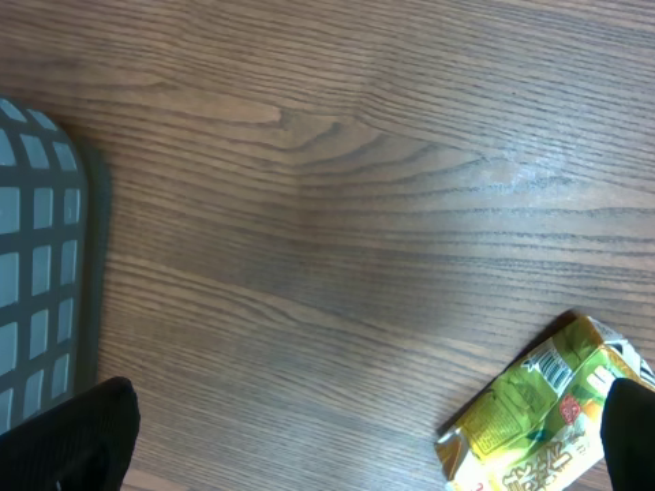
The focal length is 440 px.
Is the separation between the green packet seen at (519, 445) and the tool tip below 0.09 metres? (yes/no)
No
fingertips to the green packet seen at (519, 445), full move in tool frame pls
Right: 0.092 metres / down: 0.144 metres / forward: 0.109 metres
